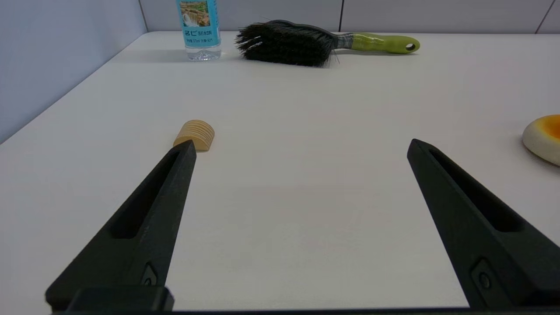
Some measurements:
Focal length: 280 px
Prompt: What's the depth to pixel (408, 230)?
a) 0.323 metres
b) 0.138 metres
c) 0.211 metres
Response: c

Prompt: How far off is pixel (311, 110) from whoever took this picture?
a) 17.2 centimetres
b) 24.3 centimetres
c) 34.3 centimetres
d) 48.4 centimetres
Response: c

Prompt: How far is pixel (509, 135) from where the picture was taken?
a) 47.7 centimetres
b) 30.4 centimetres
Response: b

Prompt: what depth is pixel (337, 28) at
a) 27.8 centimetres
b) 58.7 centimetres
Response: b

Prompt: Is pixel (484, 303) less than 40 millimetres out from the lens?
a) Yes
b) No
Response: b

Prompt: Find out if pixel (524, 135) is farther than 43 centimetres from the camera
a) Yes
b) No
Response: b

